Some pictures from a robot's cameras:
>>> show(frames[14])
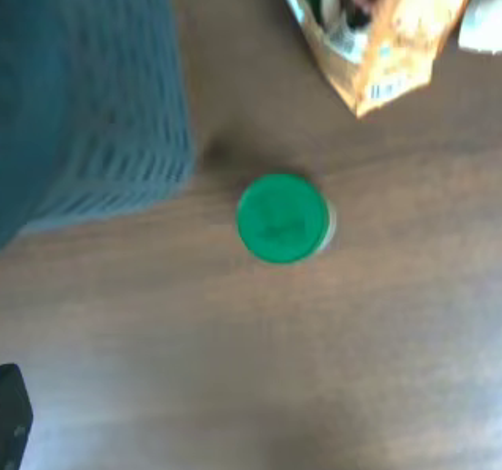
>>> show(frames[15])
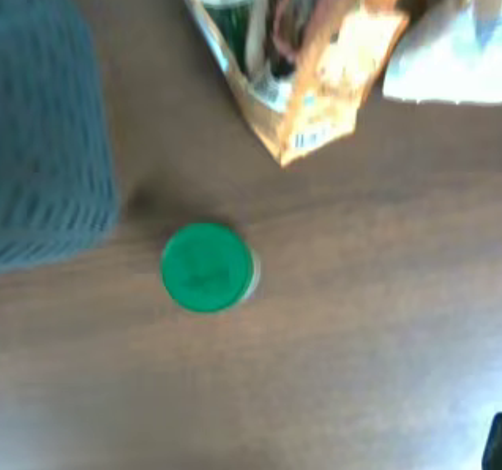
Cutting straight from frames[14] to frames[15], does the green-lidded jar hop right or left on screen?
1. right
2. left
2
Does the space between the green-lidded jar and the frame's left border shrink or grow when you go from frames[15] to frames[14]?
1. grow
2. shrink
1
